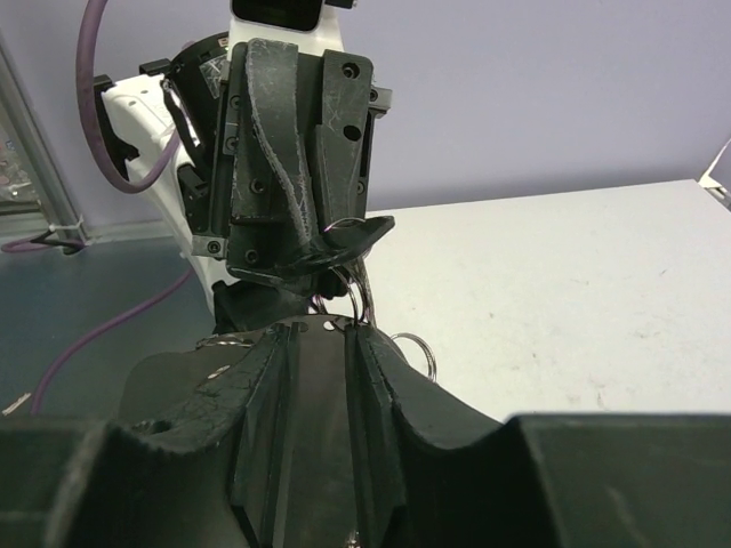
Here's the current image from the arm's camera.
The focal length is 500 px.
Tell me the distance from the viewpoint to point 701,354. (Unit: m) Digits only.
0.616
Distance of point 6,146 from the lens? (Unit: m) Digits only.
0.670
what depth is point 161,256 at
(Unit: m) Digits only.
0.672
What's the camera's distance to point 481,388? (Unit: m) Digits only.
0.562
